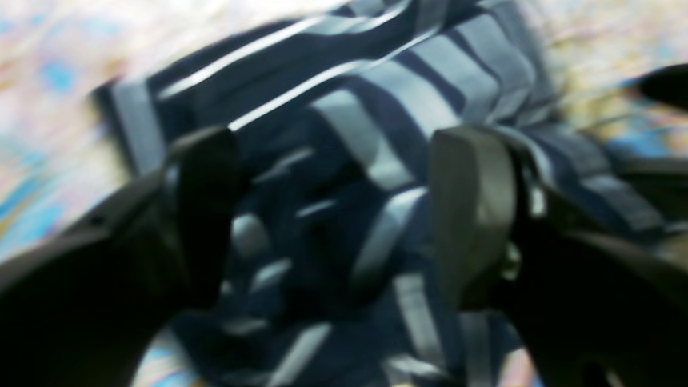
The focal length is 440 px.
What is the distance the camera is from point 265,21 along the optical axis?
8.66 inches

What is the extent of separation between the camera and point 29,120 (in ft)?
0.598

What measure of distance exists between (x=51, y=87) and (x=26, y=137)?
0.077ft

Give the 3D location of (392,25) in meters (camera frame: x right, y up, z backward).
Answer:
(0.027, 0.094, -0.240)

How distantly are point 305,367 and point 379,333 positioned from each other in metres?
0.043

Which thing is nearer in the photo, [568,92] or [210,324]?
[210,324]

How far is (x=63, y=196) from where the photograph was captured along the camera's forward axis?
187 mm

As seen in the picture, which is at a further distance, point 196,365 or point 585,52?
point 585,52

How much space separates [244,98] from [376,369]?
161 mm

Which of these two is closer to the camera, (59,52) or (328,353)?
(59,52)

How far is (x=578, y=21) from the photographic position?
1.009 feet

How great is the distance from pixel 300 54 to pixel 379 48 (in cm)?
4.5

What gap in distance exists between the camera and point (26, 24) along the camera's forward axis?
0.181 m

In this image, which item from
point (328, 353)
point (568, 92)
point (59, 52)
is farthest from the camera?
point (568, 92)

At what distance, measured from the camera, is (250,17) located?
0.713 feet

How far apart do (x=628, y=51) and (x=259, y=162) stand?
299 millimetres

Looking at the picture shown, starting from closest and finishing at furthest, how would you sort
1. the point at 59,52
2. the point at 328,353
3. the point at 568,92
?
the point at 59,52
the point at 328,353
the point at 568,92

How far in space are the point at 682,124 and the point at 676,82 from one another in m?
0.222

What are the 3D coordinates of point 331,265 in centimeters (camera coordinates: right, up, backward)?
(-0.6, -3.7, -23.0)

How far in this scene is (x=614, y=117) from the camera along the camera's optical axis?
319 millimetres

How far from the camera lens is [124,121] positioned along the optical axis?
196 mm

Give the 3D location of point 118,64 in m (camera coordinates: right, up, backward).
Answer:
(-0.101, 0.058, -0.195)

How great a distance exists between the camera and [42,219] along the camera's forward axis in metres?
0.184
